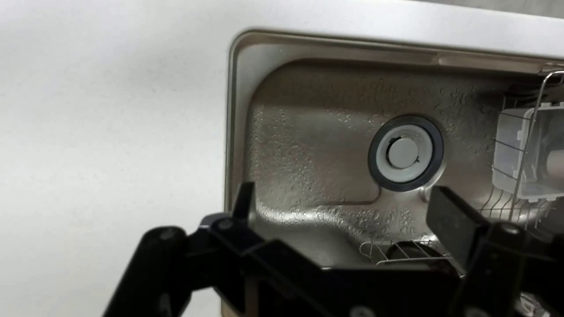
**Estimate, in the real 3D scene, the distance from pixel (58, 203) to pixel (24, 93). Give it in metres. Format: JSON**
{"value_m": 0.153}

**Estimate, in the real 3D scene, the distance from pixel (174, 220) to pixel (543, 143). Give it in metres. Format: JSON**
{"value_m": 0.715}

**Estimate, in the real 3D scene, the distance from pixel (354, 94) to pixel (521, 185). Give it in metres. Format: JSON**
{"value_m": 0.399}

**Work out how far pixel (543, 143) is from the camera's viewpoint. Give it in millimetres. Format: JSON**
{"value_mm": 650}

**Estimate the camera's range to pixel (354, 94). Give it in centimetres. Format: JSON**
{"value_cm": 67.0}

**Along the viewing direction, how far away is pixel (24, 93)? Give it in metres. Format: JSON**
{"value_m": 0.411}

